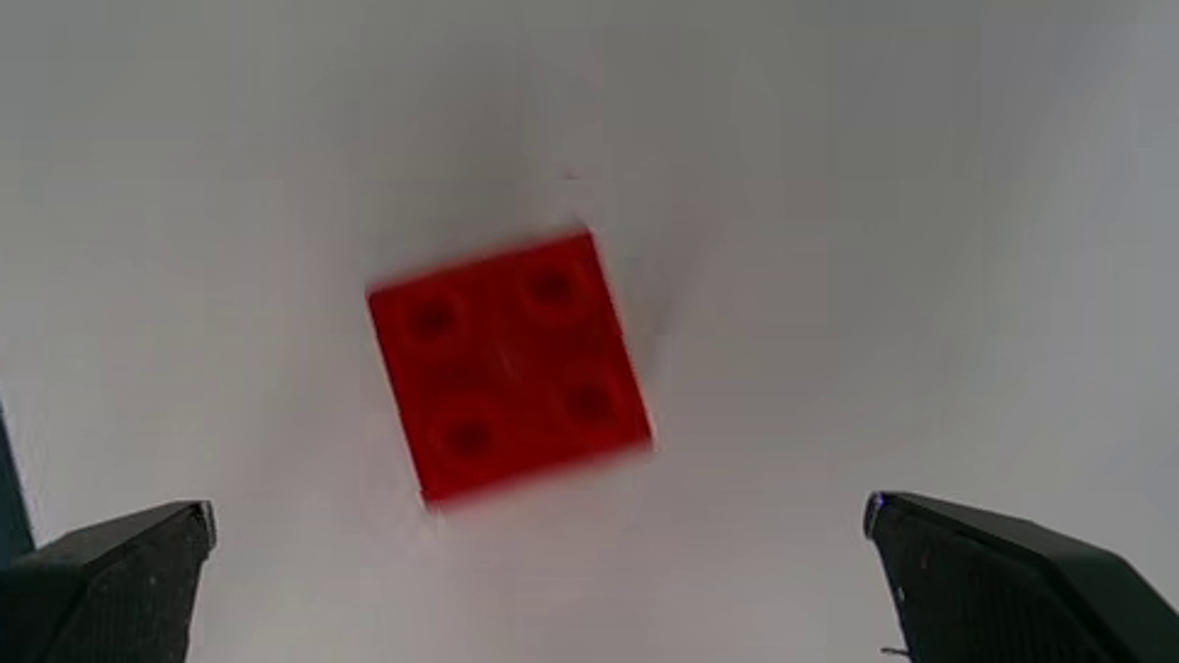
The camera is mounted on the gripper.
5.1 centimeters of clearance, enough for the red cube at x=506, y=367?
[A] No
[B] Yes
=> [B] Yes
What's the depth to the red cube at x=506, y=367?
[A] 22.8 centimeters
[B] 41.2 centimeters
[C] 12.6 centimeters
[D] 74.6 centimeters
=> [C] 12.6 centimeters
